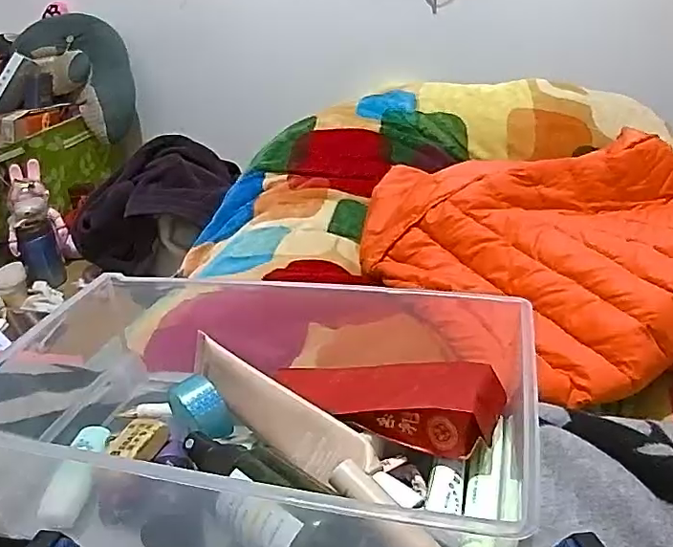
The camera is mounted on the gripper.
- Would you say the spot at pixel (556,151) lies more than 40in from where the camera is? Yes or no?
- No
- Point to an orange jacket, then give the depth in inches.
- (564,243), 22in
